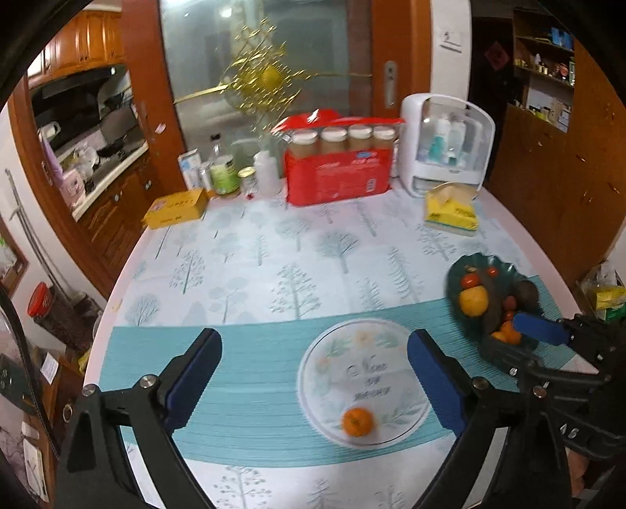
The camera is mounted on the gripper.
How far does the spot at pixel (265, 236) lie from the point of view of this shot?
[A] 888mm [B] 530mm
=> [B]
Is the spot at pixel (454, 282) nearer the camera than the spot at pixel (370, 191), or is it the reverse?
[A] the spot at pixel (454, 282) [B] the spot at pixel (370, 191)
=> [A]
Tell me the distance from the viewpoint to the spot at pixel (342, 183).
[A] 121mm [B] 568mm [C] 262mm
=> [B]
